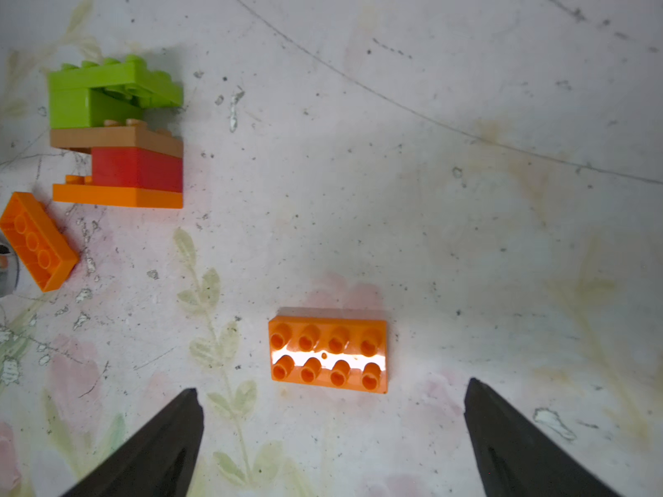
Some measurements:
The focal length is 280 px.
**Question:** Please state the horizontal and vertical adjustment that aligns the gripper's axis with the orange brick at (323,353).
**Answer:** Left by 0.5 centimeters, down by 2.4 centimeters.

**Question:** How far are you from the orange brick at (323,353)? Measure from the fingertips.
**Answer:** 5.0 centimeters.

